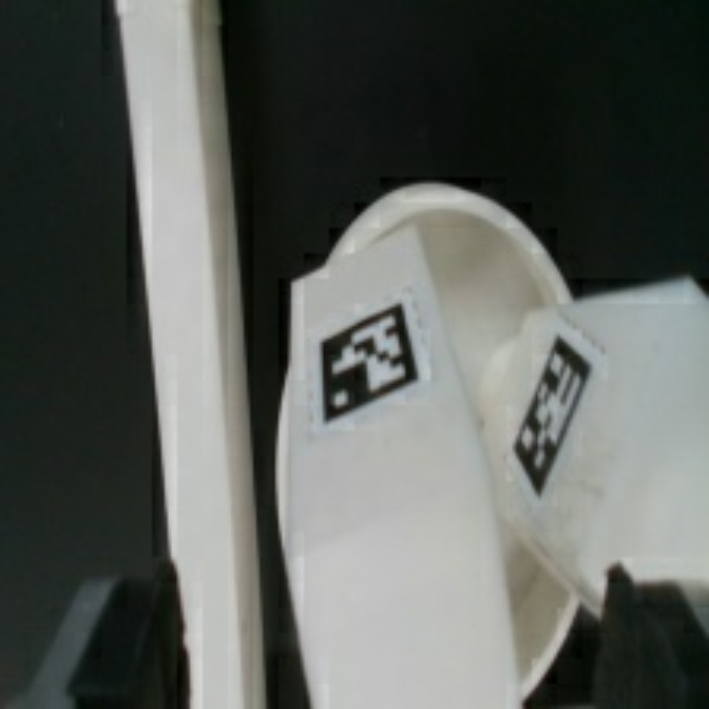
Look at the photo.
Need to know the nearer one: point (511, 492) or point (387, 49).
point (511, 492)
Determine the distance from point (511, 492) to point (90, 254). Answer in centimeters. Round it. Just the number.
15
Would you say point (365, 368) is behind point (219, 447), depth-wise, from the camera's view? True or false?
False.
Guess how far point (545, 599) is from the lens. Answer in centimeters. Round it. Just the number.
17
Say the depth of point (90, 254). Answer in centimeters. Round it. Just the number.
18
